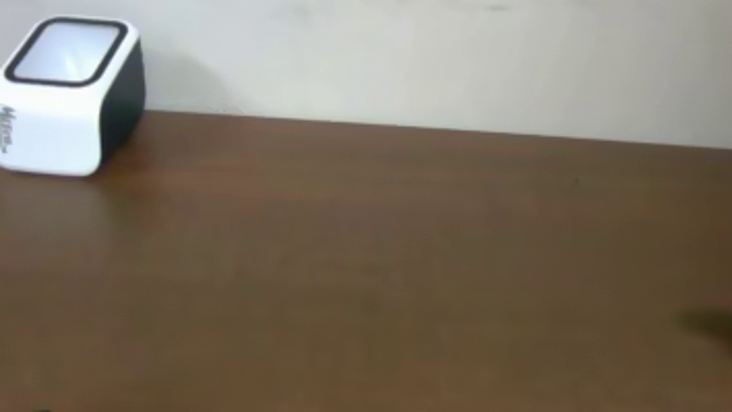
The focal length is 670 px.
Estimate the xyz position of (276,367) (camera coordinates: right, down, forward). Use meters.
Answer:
(-0.046, 0.083, 0.347)

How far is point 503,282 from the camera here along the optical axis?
41.8cm

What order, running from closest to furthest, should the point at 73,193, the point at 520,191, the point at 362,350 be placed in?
the point at 362,350
the point at 73,193
the point at 520,191

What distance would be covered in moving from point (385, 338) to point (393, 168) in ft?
0.69

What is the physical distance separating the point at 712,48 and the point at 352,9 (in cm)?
31.8

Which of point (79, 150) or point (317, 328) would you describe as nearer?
point (317, 328)

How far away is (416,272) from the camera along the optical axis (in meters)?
0.43

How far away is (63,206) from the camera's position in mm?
476

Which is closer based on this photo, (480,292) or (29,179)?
(480,292)

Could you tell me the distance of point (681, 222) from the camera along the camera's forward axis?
495 millimetres

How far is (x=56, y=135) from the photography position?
1.617 ft

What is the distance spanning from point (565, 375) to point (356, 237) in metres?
0.17

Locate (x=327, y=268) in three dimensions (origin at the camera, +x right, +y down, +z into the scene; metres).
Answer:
(-0.024, 0.039, 0.424)

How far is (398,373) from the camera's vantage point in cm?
34.5

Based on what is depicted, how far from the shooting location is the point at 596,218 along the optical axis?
0.49 metres

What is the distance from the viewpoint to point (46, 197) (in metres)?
0.49

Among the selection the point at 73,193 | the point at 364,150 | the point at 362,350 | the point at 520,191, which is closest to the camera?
the point at 362,350

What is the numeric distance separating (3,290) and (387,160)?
0.30m

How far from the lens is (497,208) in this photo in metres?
0.50

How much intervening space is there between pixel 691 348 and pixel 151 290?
31.2 centimetres

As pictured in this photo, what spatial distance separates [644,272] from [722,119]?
0.848 feet

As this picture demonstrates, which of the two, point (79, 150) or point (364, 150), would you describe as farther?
point (364, 150)

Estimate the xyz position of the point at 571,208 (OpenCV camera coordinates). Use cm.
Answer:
(15.7, 0.2, 50.6)
